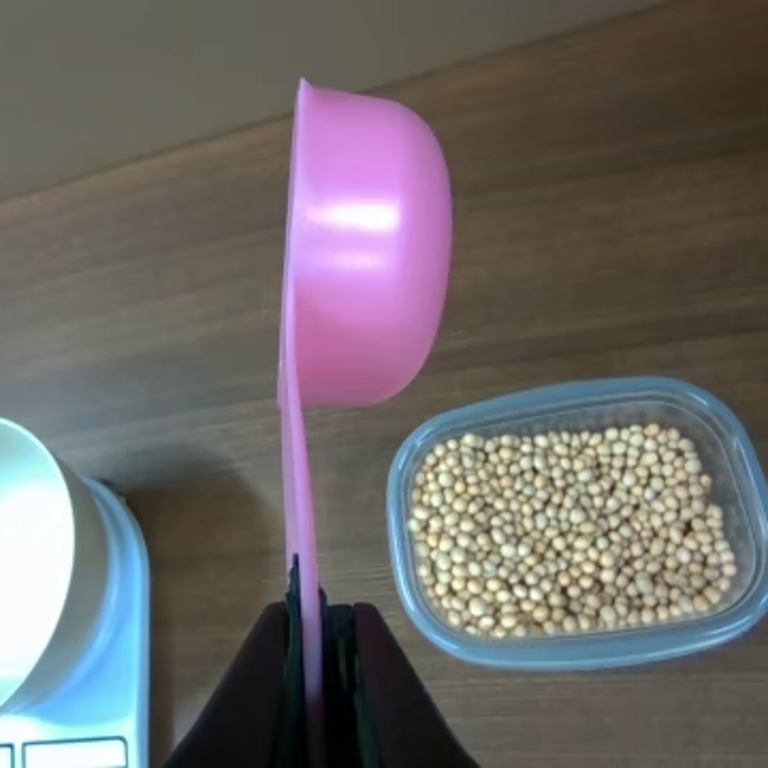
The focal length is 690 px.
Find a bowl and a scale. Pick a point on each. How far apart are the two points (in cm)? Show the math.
Bowl: at (598, 404), depth ≈ 32.3 cm
Scale: at (82, 728), depth ≈ 38.3 cm
Difference in the image plane ≈ 32.0 cm
Depth difference = 38.3 − 32.3 = 6.0 cm
Straight-line distance = √(difference in the image plane² + depth difference²) = √(32.0² + 6.0²) = 32.6 cm
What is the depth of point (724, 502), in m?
0.306
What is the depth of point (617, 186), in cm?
43.4
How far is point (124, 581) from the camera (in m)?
0.403
